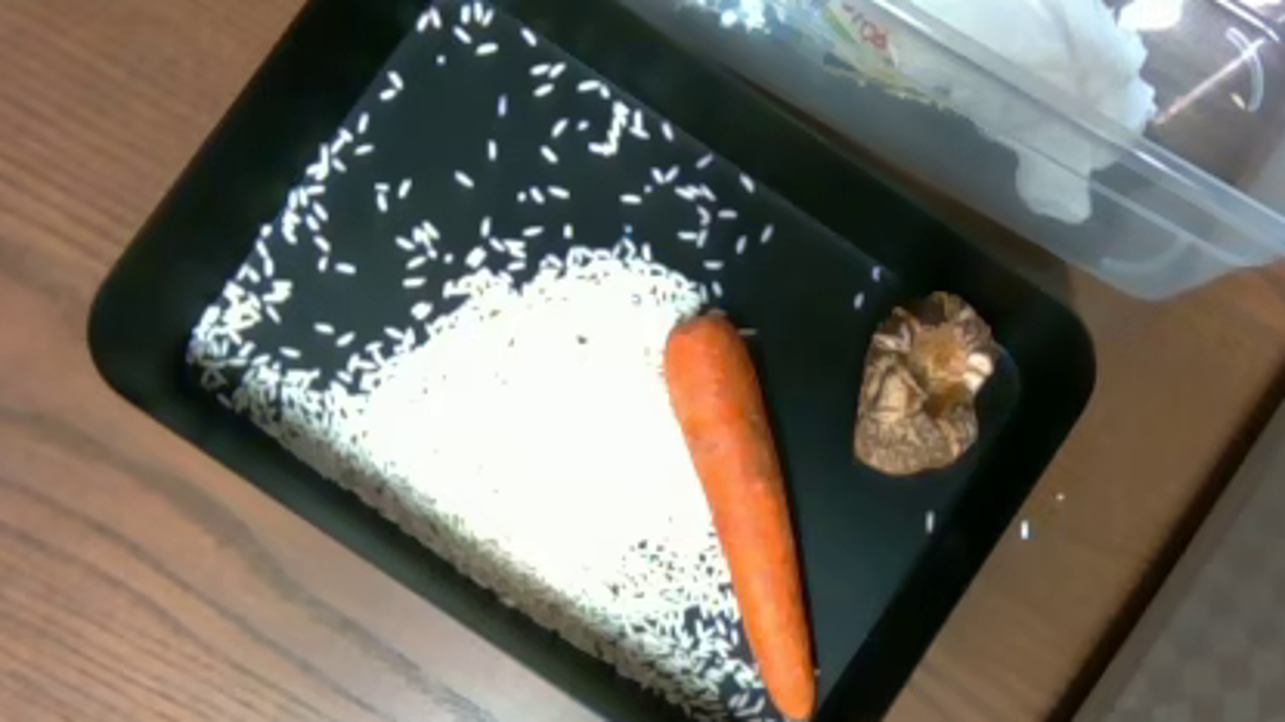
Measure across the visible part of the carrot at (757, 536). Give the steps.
Real size: about 13.5 cm
Edge pixels: (693, 319), (811, 714)
Size in the image = sqrt((811 - 693)^2 + (714 - 319)^2) = 412 px
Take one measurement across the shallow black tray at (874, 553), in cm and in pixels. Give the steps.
Real size: about 28.0 cm
Edge pixels: (234, 107), (960, 592)
Size in the image = sqrt((960 - 234)^2 + (592 - 107)^2) = 873 px
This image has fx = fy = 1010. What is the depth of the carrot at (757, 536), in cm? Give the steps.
Depth = focal length * real size / size in the image = 1010 * 13.5 / 412 = 33.1 cm
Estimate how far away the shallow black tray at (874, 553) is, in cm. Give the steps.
Depth = focal length * real size / size in the image = 1010 * 28.0 / 873 = 32.4 cm
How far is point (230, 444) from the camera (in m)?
0.34
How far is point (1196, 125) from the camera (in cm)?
35.9
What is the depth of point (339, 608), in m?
0.34
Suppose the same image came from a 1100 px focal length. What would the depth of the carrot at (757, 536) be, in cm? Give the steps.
Depth = focal length * real size / size in the image = 1100 * 13.5 / 412 = 36.0 cm
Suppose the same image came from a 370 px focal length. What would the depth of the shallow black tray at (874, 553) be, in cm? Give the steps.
Depth = focal length * real size / size in the image = 370 * 28.0 / 873 = 11.9 cm
